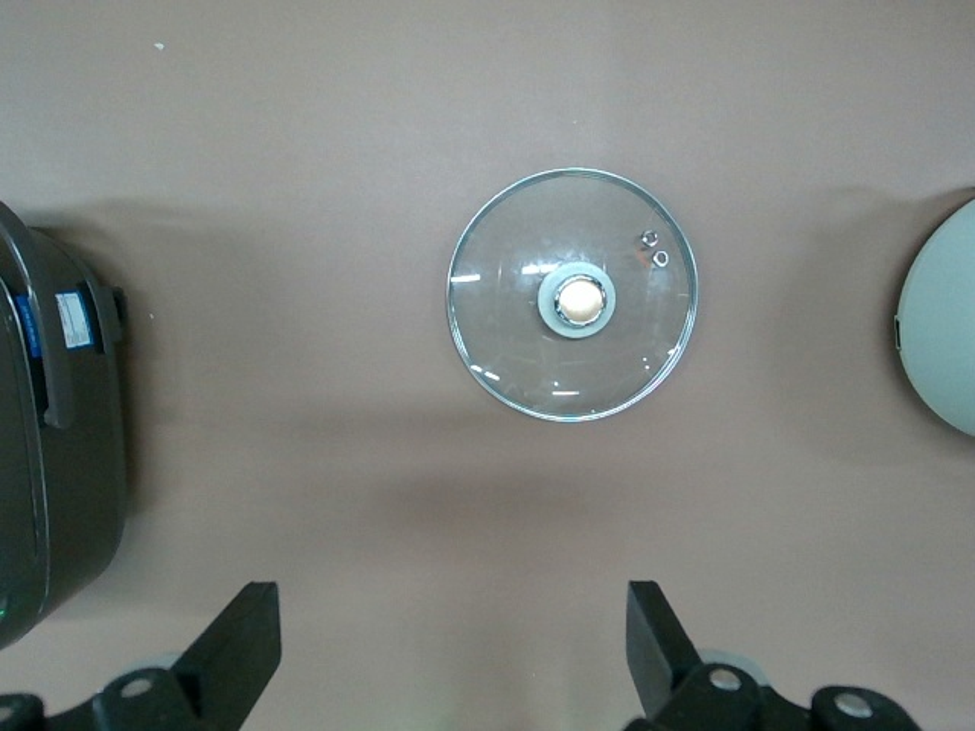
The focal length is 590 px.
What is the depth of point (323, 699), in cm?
63.7
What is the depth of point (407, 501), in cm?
60.0
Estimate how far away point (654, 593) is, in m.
0.145
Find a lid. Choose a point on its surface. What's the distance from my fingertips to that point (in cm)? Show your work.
Where the fingertips would meet: at (455, 595), depth ~ 16.4 cm
Lid: at (573, 277), depth ~ 51.4 cm
Ahead = object depth - fingertip depth = 51.4 - 16.4 = 35.0 cm
Right of the fingertips ~ 8.1 cm
Down from the fingertips ~ -14.4 cm
Distance = sqrt(ahead**2 + right**2 + down**2) = sqrt(35.0**2 + 8.1**2 + (-14.4)**2) = 38.7 cm
